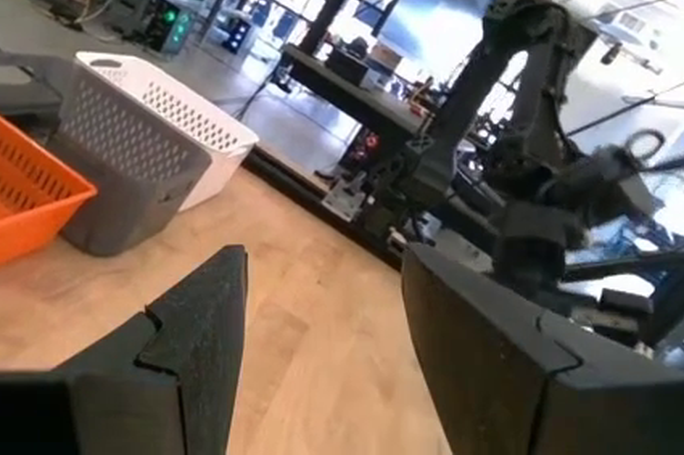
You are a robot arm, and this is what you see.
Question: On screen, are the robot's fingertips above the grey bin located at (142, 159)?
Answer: No.

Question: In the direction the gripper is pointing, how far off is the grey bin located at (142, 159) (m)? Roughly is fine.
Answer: 0.40 metres ahead.

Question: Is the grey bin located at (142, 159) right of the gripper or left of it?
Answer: left

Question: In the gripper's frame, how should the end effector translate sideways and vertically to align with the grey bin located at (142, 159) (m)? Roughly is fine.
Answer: You'd move 0.14 metres left and 0.11 metres down.

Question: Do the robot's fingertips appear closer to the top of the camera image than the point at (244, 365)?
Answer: Yes.

